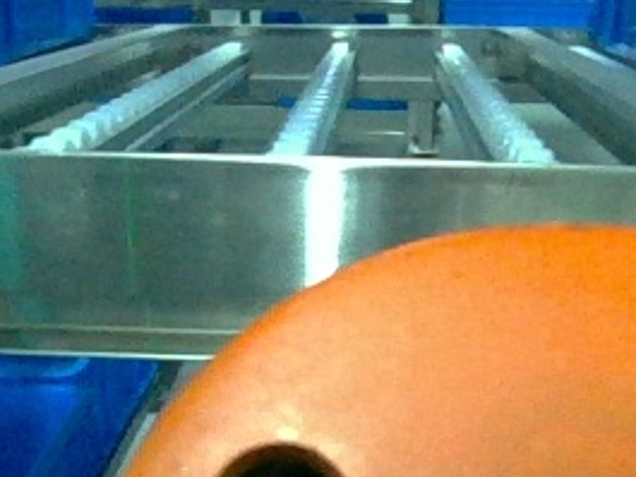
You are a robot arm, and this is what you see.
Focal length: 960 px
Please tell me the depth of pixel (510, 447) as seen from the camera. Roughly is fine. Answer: ~0.07 m
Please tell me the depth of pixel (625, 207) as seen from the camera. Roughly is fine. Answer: ~0.43 m
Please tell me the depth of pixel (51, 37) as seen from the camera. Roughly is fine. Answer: ~1.19 m
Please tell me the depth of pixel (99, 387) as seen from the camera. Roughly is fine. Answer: ~1.20 m
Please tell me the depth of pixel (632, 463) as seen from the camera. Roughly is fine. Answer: ~0.07 m
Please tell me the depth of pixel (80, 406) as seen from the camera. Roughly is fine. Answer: ~1.11 m
